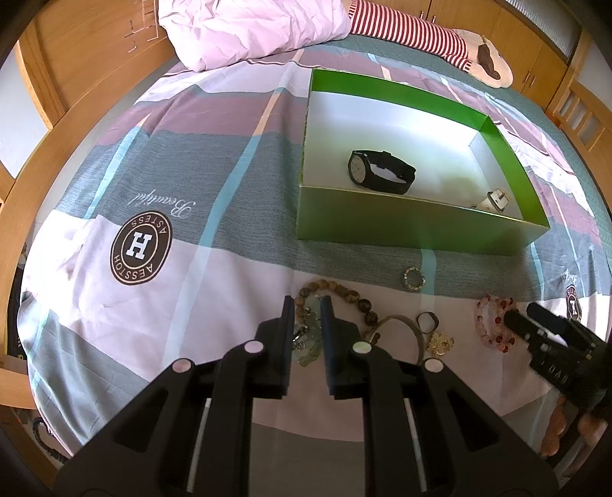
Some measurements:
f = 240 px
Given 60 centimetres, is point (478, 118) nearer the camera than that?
yes

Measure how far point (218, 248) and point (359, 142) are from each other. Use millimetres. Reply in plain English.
As the crow flies, point (218, 248) to point (359, 142) is 204 millimetres.

